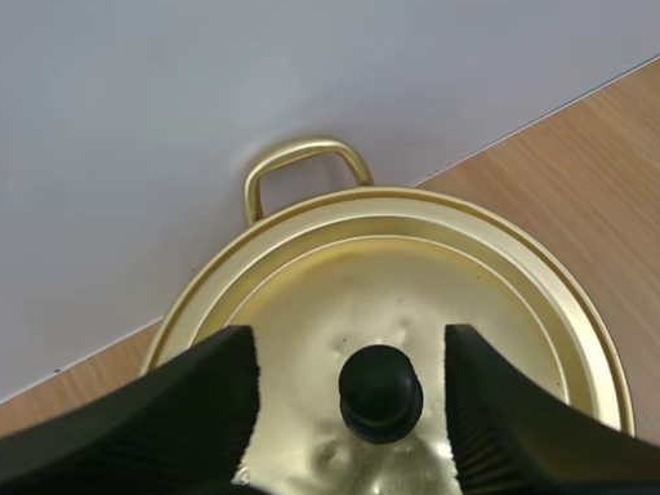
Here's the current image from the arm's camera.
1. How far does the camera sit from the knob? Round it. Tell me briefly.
Around 6 inches.
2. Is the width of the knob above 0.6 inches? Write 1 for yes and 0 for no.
1
